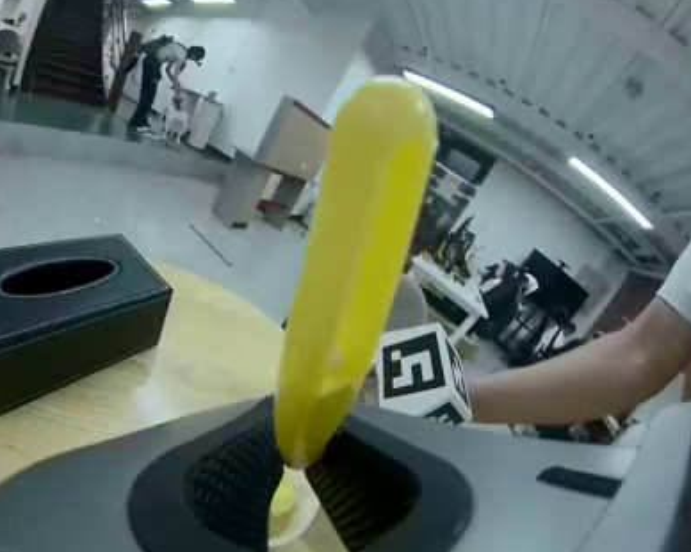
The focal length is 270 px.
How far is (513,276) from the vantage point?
2515 mm

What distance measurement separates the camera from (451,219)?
521.9 cm

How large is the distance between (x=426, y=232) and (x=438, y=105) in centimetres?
235.8

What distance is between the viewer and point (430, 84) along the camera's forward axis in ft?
9.721

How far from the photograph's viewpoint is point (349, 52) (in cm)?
270.1

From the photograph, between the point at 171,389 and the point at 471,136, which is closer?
the point at 171,389

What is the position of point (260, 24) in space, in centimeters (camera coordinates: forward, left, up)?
(290.7, 103.4, 372.0)

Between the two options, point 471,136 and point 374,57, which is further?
point 471,136

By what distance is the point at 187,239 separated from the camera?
1.893m

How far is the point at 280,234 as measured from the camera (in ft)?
10.422

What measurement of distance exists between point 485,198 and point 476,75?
7.989ft

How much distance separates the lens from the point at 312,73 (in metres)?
2.885

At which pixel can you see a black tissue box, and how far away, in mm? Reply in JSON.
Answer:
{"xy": [57, 314], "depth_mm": 142}

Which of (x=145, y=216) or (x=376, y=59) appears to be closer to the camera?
(x=145, y=216)

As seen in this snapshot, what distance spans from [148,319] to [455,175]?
571.9 cm

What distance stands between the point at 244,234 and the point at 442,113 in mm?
4044

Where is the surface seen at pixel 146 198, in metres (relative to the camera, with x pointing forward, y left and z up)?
(1.961, 1.780, 0.721)

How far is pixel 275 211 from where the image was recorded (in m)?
3.193
